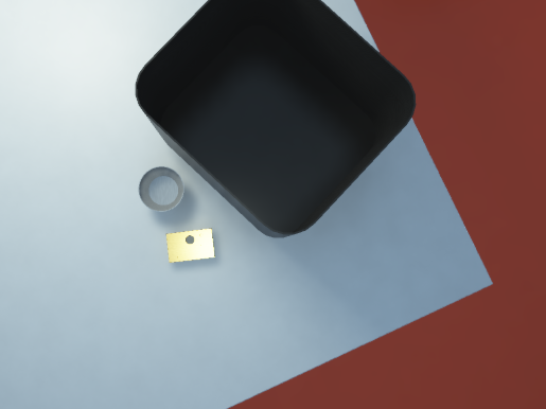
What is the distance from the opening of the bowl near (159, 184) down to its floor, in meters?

0.032

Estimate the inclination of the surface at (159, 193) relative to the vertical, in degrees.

90

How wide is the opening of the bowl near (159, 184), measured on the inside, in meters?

0.089

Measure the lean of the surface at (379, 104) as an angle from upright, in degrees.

0

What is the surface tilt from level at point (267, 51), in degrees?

0

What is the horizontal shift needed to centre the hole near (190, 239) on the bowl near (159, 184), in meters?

0.116

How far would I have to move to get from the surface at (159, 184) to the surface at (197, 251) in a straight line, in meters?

0.159

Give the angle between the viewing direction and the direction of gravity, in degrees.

5

